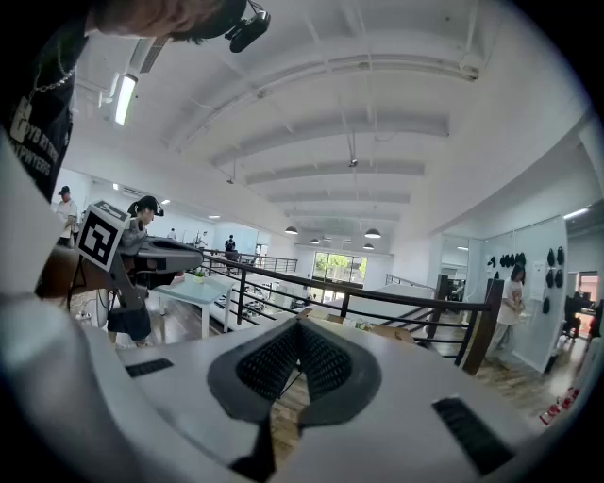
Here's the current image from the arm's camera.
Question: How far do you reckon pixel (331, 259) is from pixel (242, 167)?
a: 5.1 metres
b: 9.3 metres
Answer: a

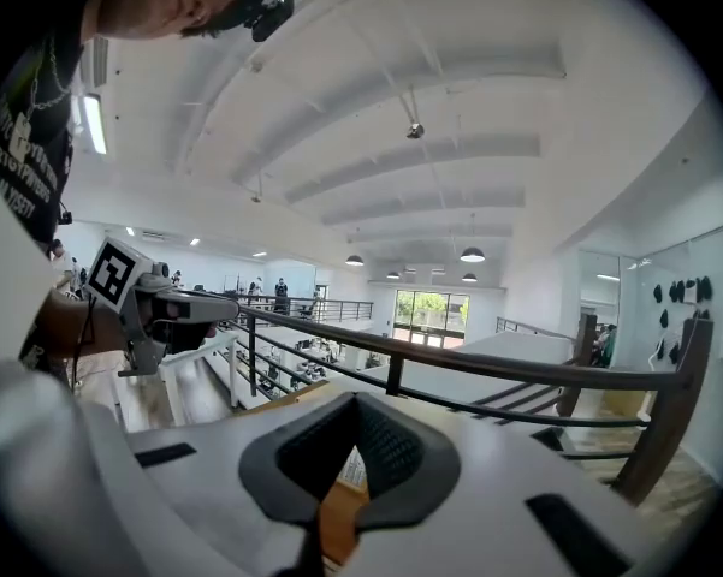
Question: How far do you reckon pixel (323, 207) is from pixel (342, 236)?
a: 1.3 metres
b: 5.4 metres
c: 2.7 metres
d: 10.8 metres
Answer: a

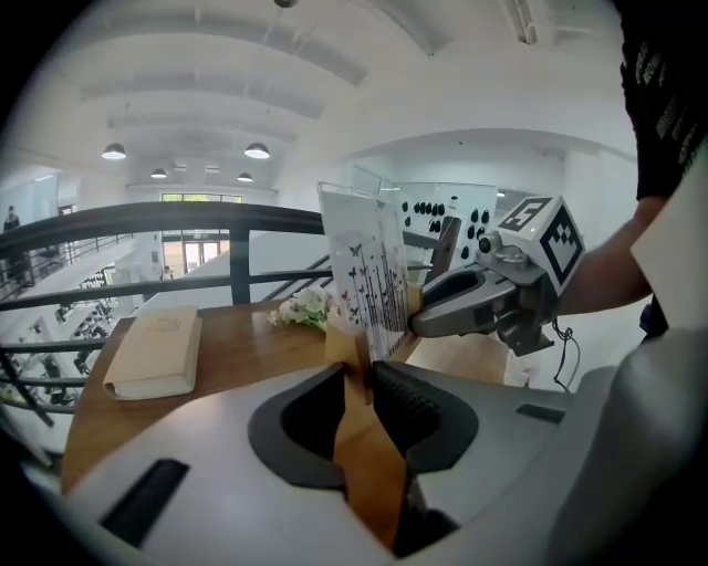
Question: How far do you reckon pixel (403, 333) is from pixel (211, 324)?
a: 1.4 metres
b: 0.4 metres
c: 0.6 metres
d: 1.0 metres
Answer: b

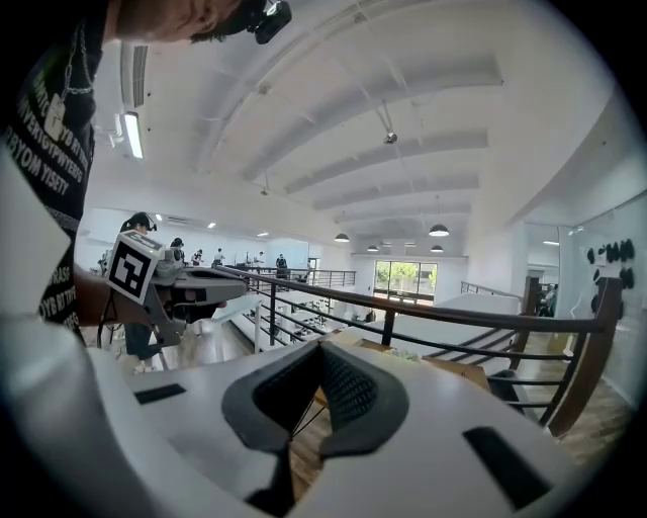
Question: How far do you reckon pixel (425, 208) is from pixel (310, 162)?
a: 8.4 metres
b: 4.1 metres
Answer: b

